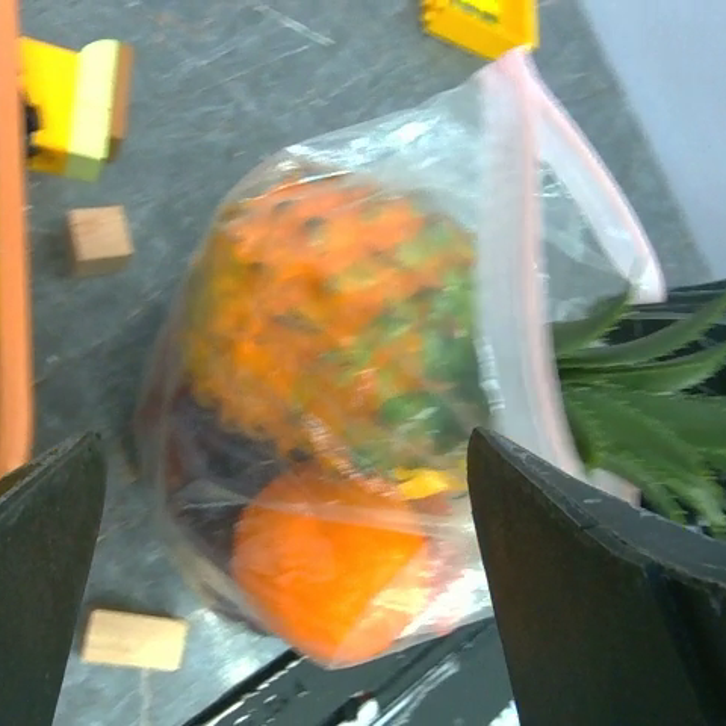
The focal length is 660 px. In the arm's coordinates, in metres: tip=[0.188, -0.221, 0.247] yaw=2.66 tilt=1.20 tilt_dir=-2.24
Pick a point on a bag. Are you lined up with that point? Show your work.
Bag: pixel (431, 230)
Where the gripper would land if lowered vertically: (102, 506)
Error right in the image ≈ 0.056 m
Error up in the image ≈ 0.072 m
Image right, in the arm's axes = (cos(yaw), sin(yaw)) = (cos(2.66), sin(2.66)) = (-0.886, 0.463)
Image up, in the arm's axes = (-sin(yaw), cos(yaw)) = (-0.463, -0.886)
Move = error right × image right + error up × image up = 0.056 × (-0.886, 0.463) + 0.072 × (-0.463, -0.886) = (-0.083, -0.038) m
New position = tip + move = (0.188, -0.221) + (-0.083, -0.038) = (0.105, -0.259) m
Length of the move = √((-0.083)² + (-0.038)²) = 0.091 m
Lined up (within 0.02 m)? 0.091 ≥ 0.02, so no
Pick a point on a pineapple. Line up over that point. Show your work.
Pineapple: pixel (324, 328)
Where the gripper would land if lowered vertically: (102, 506)
Error right in the image ≈ 0.029 m
Error up in the image ≈ 0.043 m
Image right, in the arm's axes = (cos(yaw), sin(yaw)) = (cos(2.66), sin(2.66)) = (-0.886, 0.463)
Image up, in the arm's axes = (-sin(yaw), cos(yaw)) = (-0.463, -0.886)
Move = error right × image right + error up × image up = 0.029 × (-0.886, 0.463) + 0.043 × (-0.463, -0.886) = (-0.046, -0.025) m
New position = tip + move = (0.188, -0.221) + (-0.046, -0.025) = (0.142, -0.246) m
Length of the move = √((-0.046)² + (-0.025)²) = 0.052 m
Lined up already (within 0.02 m)? 0.052 ≥ 0.02, so no
